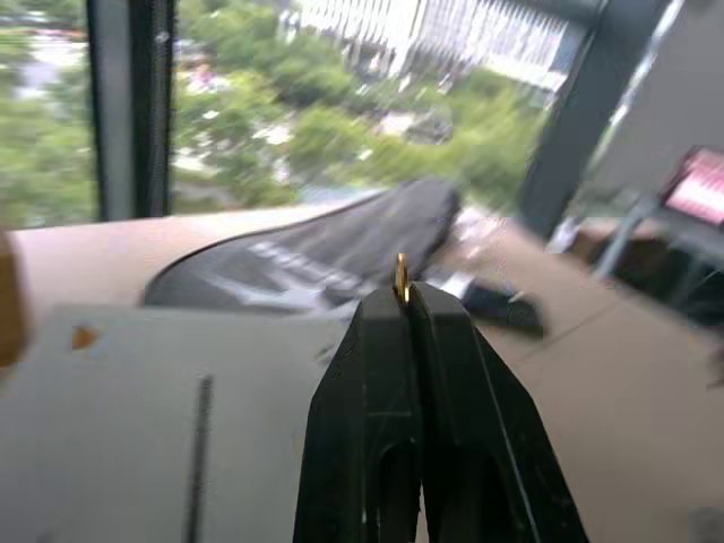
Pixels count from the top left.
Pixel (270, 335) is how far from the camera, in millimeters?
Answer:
About 199 millimeters from the camera.
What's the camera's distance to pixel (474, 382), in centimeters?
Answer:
About 6.6 centimeters from the camera.
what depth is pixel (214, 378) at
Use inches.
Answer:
Around 6.7 inches.
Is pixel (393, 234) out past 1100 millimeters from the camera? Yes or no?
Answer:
No.
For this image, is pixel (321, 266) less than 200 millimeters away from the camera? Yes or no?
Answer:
No.
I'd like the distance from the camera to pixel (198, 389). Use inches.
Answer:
That's 6.4 inches.
